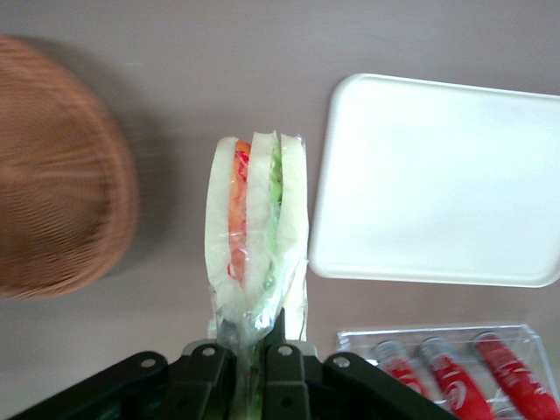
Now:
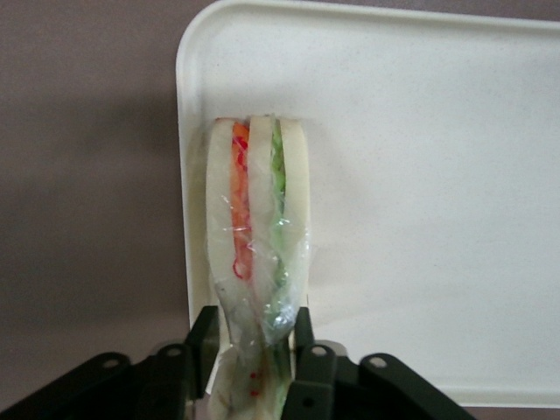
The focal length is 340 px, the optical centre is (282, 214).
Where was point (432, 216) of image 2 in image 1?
[438, 173]
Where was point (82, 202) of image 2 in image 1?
hidden
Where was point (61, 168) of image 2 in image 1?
hidden
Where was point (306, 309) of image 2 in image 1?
on the gripper
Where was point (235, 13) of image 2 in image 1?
[358, 75]
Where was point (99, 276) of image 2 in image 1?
hidden
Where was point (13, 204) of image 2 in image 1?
hidden
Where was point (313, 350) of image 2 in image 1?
on the gripper
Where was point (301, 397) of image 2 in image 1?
on the gripper
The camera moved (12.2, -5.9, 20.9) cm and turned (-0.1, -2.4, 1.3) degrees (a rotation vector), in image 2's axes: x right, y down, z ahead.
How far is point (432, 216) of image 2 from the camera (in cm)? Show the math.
In image 1: (438, 173)
Lens distortion: small
With the camera's turn undone = (438, 173) rotated by (0.1, 2.4, -1.3) degrees = (455, 168)
Disparity in y = 168 - 216 = -48 px
Pixels from centre = 168 - 214 = -46 px
Depth = (focal length × move down - pixels from centre × move ahead) / disparity = (340 × (-5.9) - (-46) × 20.9) / (-48) = (-2006 - (-961.4)) / (-48) = -1044.6 / (-48) = 21.8 cm
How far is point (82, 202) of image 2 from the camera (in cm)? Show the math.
In image 1: hidden, so can't triangulate
Depth by eye ≈ 20.5 cm
